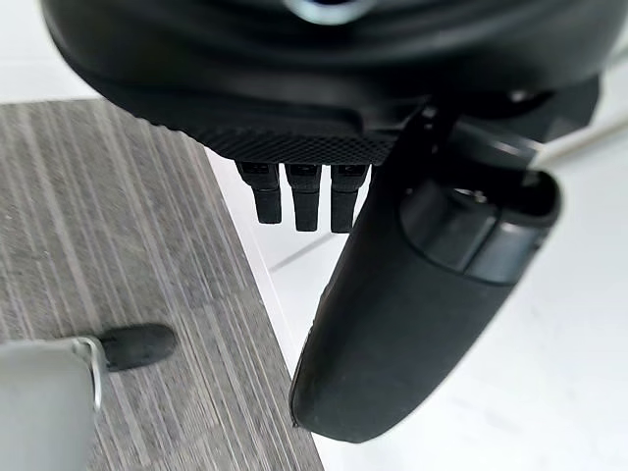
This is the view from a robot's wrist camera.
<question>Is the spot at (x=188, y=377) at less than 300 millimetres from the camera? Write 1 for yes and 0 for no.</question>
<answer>0</answer>
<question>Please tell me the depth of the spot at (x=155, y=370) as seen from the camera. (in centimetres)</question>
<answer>51.0 centimetres.</answer>
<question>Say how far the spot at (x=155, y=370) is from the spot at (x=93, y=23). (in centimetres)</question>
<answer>59.2 centimetres.</answer>
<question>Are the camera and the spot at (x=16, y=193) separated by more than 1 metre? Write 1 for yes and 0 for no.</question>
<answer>0</answer>
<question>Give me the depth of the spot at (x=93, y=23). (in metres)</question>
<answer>0.040 metres.</answer>
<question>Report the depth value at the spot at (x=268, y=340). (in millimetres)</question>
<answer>609 millimetres.</answer>
